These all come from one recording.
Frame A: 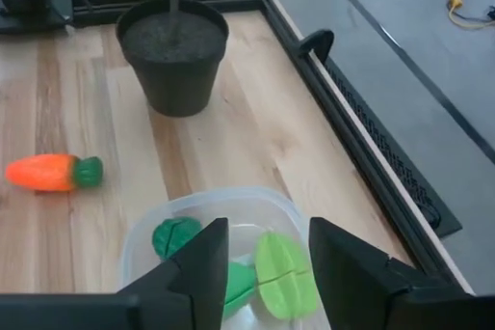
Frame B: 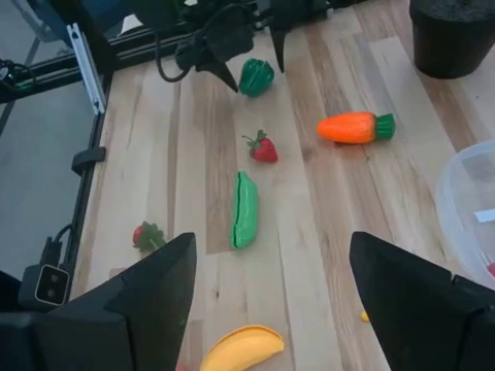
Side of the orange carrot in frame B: right.
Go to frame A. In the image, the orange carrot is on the left.
